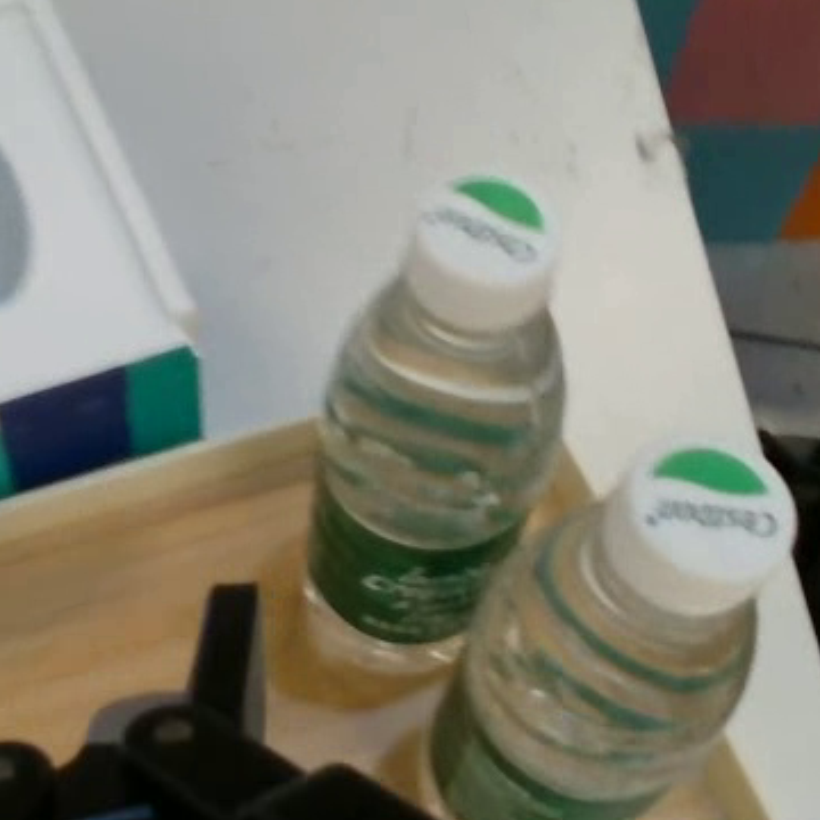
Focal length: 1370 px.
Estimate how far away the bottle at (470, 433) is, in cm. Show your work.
True span ≈ 5.6 cm
Endpoints: (325, 400), (554, 452)
Span in the image = √((554 − 325)² + (452 − 400)²) = 235 px
Depth = focal length × true span / span in the image = 1370 × 5.6 / 235 = 32.6 cm
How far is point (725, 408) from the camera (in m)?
0.489
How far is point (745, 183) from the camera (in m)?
1.162
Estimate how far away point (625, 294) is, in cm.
51.4
